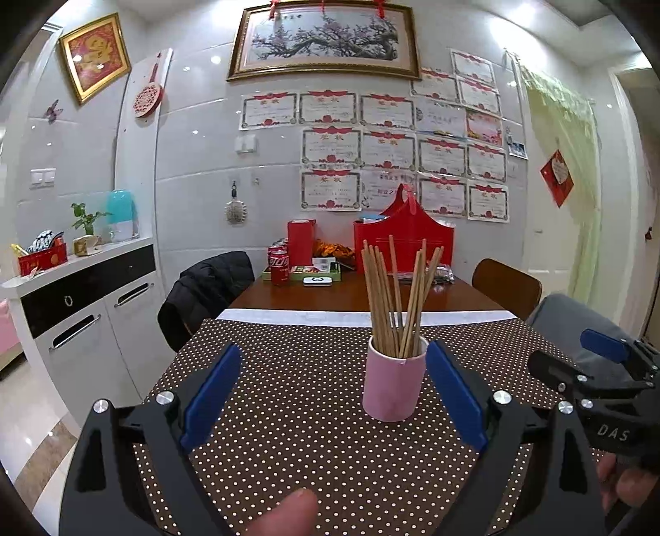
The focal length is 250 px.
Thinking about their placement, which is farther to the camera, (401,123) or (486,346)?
(401,123)

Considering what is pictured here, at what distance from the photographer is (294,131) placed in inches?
40.89

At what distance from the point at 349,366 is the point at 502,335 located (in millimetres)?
391

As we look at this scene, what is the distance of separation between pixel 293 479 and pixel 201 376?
0.753ft

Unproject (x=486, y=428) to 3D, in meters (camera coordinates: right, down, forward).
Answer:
(0.051, 0.051, 0.062)

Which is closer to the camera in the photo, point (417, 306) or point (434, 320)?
point (417, 306)

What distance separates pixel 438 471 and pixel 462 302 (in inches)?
23.58

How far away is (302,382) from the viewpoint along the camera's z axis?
39.1cm

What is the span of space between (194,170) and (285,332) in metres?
1.044

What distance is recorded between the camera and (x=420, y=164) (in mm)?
1076

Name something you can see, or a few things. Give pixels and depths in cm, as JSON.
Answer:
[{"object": "dotted tablecloth", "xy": [314, 396], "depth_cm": 35.9}]

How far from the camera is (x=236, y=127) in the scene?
3.365ft

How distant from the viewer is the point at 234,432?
27.4 cm

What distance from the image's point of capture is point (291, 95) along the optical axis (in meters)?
0.984

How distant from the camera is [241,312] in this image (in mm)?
641

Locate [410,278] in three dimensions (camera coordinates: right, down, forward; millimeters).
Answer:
(301, 12, 950)

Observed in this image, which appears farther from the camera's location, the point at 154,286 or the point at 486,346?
the point at 154,286

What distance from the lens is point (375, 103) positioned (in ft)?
3.263
